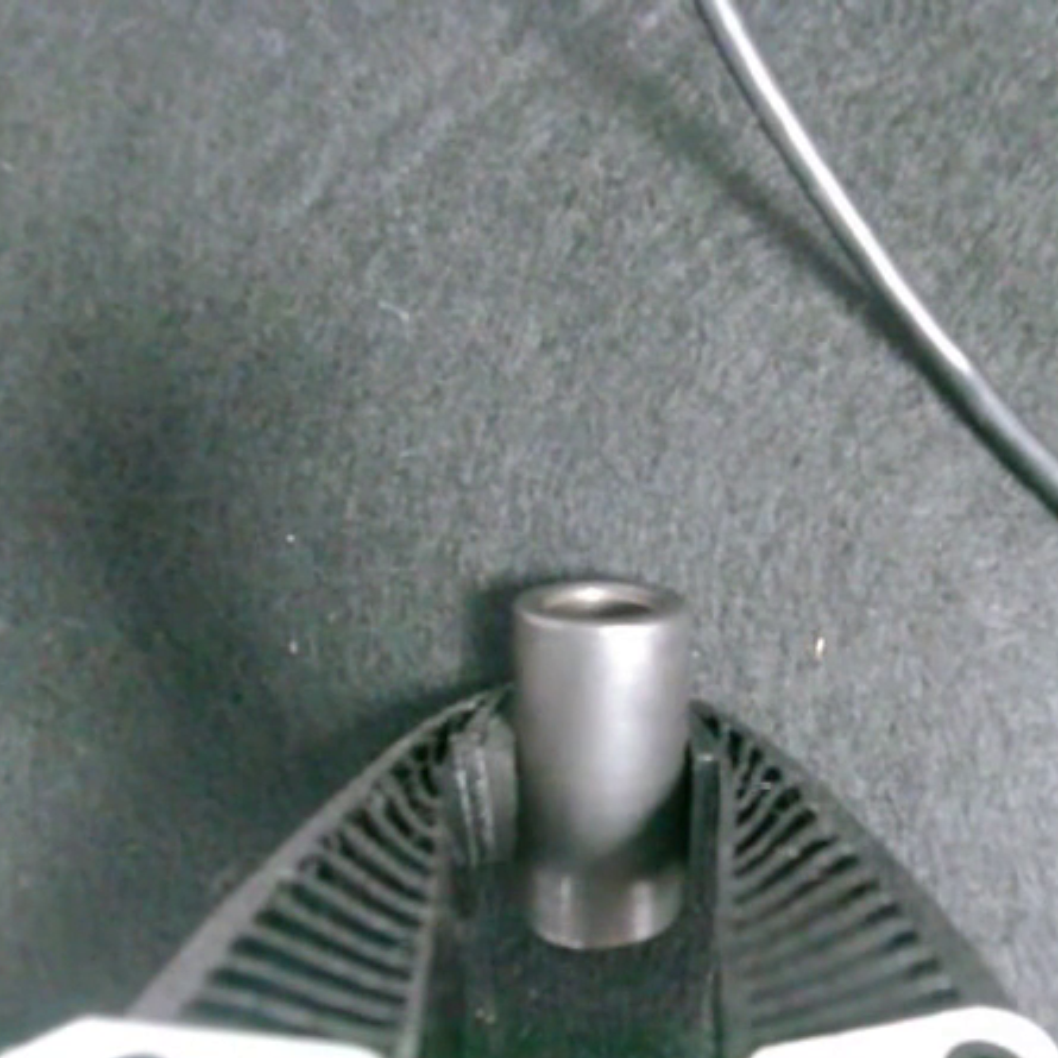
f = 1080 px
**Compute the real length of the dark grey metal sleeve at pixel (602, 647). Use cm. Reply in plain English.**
It's about 4 cm long.

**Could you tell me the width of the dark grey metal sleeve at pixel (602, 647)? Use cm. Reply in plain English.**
About 2 cm across.

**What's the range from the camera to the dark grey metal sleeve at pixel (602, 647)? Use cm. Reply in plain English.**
Around 11 cm.

